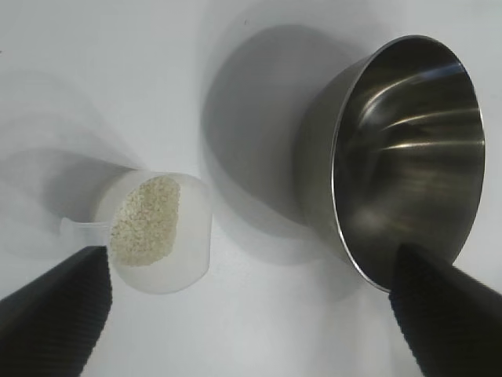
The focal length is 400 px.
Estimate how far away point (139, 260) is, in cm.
28.4
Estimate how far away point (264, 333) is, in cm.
40.2
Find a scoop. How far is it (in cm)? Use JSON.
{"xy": [180, 269], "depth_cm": 28.0}
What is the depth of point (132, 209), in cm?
28.0
